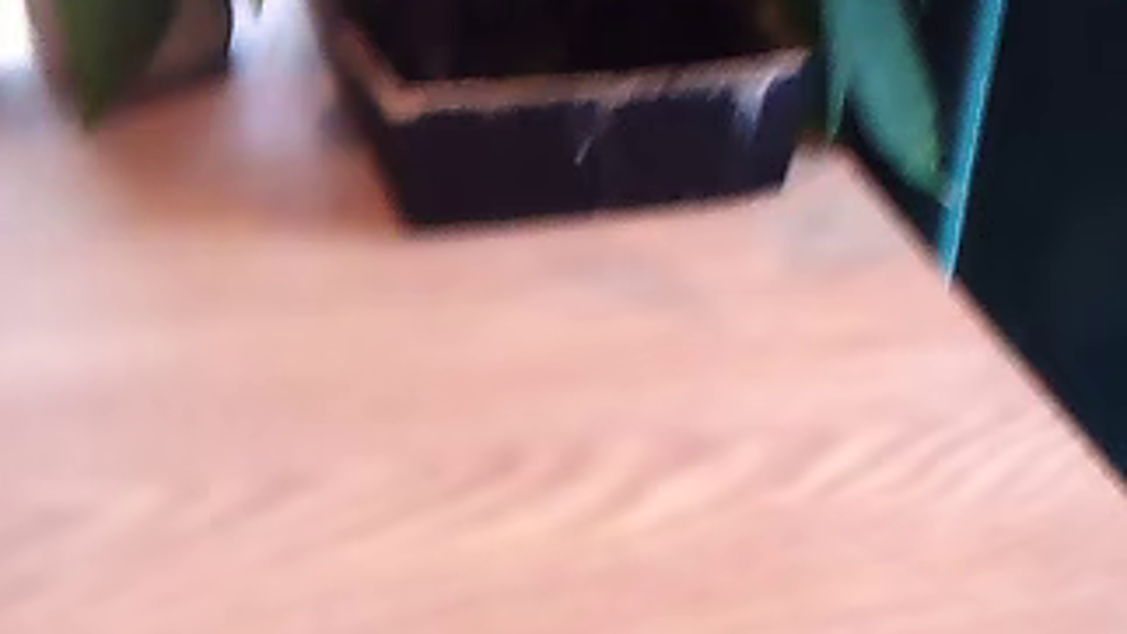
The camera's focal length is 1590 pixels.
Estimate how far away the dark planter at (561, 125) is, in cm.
45.0
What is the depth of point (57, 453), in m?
0.35
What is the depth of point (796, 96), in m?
0.45
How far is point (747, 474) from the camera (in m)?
0.36
